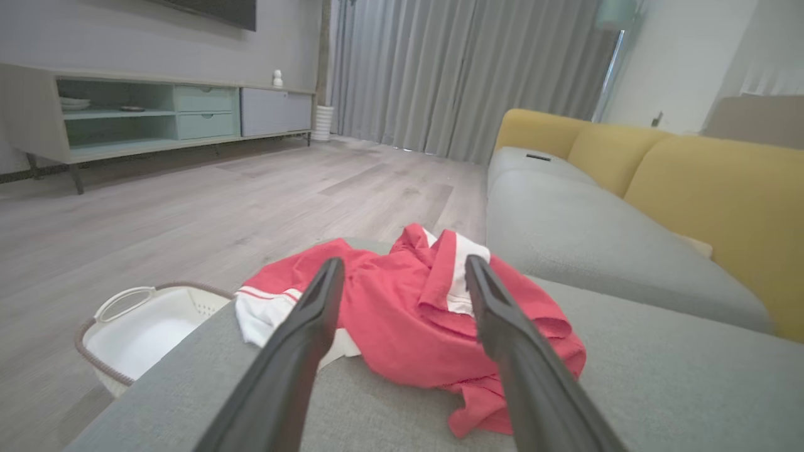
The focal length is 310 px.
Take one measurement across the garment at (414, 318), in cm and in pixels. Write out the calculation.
Physical span ≈ 14.9 cm
Endpoints: (388, 378), (454, 232)
Span in the image = √((454 - 388)² + (378 - 232)²) = 160 px
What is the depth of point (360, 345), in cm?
26.1
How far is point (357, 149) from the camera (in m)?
3.293
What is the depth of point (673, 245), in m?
0.815
